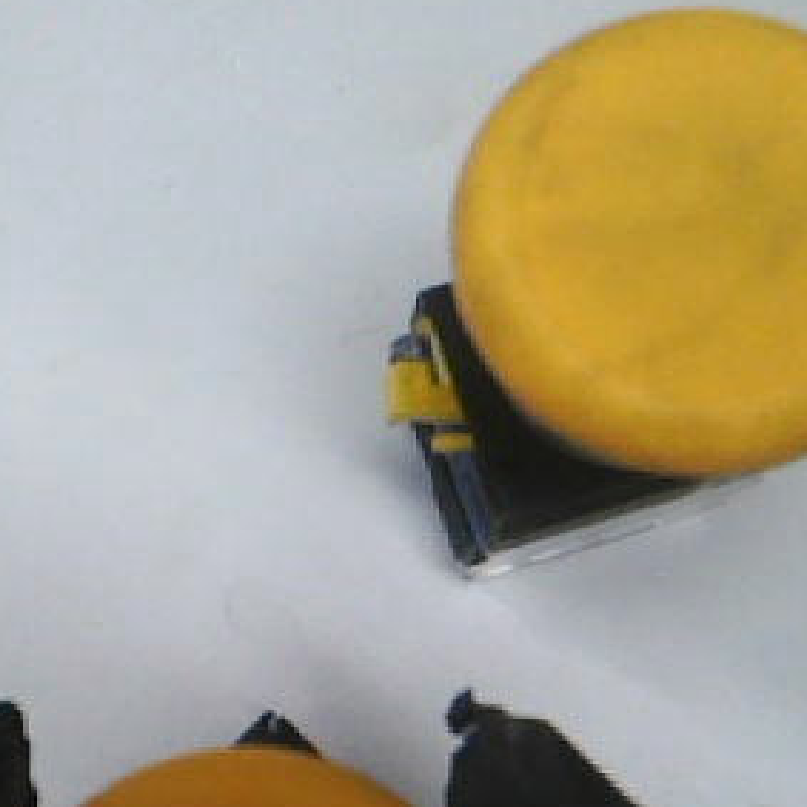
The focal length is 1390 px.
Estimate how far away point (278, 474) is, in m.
0.182
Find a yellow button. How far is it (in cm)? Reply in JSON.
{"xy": [705, 212], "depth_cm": 10.8}
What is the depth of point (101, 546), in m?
0.181
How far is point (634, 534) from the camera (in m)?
0.178
